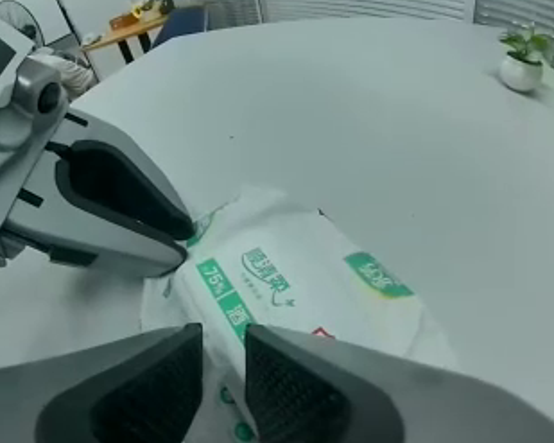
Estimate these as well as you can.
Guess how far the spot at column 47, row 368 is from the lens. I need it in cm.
5.6
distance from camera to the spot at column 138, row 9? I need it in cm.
135.2
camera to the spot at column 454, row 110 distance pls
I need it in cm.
28.2
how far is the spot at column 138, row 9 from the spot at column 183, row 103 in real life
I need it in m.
1.742
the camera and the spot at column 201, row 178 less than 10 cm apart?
no
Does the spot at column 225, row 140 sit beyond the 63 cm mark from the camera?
no
